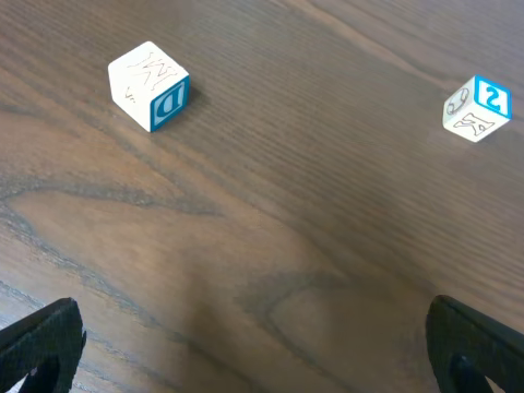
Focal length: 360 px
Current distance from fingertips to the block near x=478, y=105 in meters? About 0.231 m.
